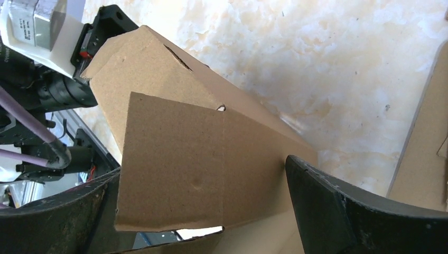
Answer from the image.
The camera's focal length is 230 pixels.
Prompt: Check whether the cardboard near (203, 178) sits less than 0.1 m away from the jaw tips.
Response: yes

